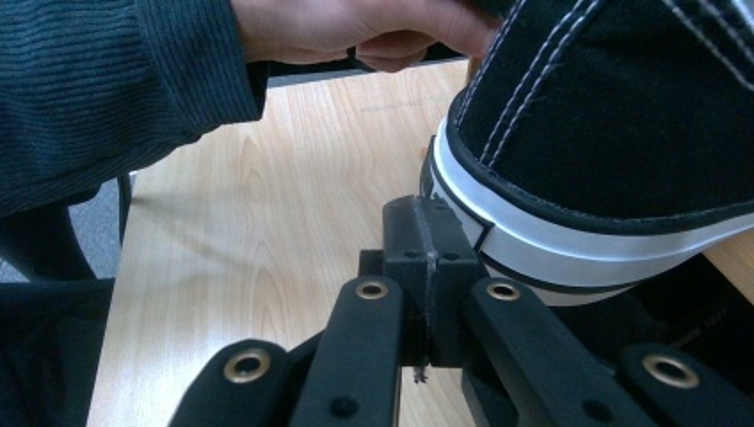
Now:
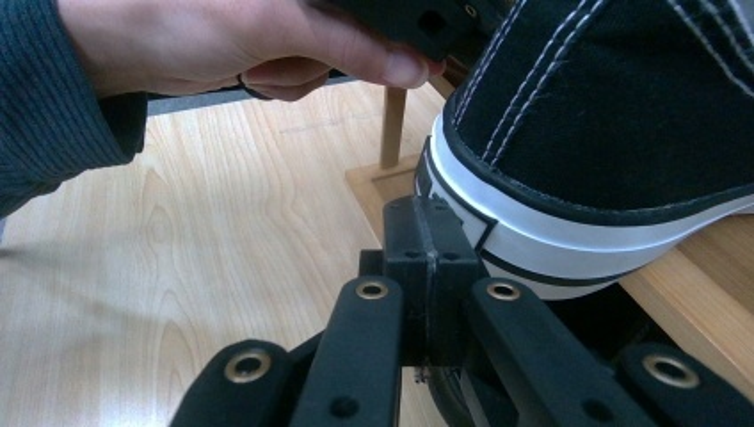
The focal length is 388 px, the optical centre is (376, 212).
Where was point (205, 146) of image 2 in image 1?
[294, 120]
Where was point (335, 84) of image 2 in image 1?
[416, 66]
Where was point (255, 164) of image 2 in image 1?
[338, 138]
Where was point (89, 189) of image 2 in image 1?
[198, 153]
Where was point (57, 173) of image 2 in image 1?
[207, 125]
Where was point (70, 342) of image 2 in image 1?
[184, 275]
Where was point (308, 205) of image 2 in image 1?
[385, 178]
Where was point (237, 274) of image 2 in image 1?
[320, 234]
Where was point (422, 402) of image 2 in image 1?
hidden
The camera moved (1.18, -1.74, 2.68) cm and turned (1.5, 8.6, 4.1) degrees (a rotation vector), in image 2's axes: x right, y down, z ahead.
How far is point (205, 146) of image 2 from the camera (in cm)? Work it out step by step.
Same point in image 1: (294, 120)
Lens distortion: small
Corrected for the turn = (294, 120) rotated by (-1.5, -8.6, -4.1) degrees = (225, 135)
Shift in x = 225 - 205 = 20 px
Pixels from centre = 225 - 376 = -151 px
Depth = (focal length * move right - pixels from centre * move ahead) / shift = (388 * 1.18 - (-151) * 2.68) / 20 = (457.84 - (-404.68)) / 20 = 862.52 / 20 = 43.1 cm
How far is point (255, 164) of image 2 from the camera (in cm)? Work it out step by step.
Same point in image 1: (338, 138)
Lens distortion: small
Corrected for the turn = (338, 138) rotated by (-1.5, -8.6, -4.1) degrees = (273, 152)
Shift in x = 273 - 255 = 18 px
Pixels from centre = 273 - 376 = -103 px
Depth = (focal length * move right - pixels from centre * move ahead) / shift = (388 * 1.18 - (-103) * 2.68) / 18 = (457.84 - (-276.04)) / 18 = 733.88 / 18 = 40.8 cm
